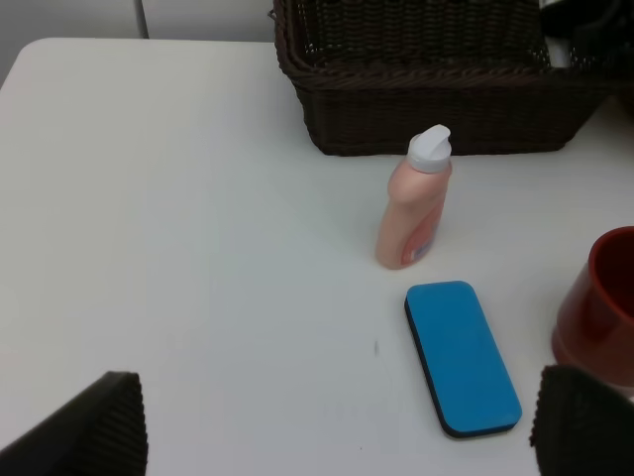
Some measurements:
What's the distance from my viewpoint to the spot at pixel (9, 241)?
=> Approx. 46.6 cm.
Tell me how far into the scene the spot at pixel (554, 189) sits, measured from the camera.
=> Approx. 55.1 cm.
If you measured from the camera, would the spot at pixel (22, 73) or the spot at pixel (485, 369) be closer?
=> The spot at pixel (485, 369).
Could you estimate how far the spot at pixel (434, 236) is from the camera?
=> Approx. 49.3 cm.
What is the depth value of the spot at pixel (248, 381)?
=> Approx. 40.7 cm.
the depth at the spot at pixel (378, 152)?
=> Approx. 55.9 cm.
